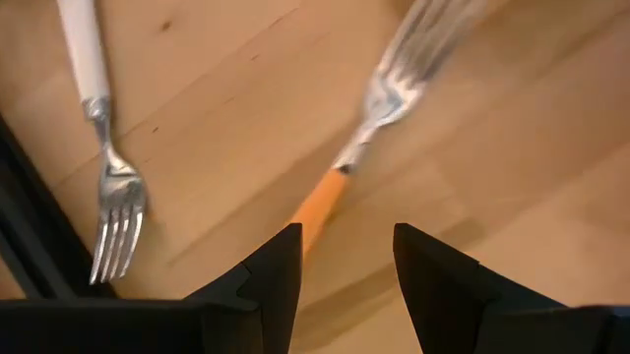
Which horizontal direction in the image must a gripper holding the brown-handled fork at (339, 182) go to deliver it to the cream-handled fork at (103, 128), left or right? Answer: Left
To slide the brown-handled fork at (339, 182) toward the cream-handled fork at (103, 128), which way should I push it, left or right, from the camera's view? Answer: Left
